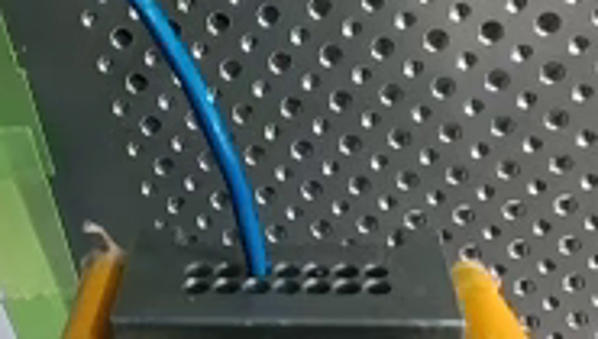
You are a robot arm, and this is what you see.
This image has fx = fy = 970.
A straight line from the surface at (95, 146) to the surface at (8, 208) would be 0.056 m long.
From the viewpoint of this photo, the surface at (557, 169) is 0.389 m away.
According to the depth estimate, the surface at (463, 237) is 0.410 m from the camera.
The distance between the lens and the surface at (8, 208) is 0.432 m.
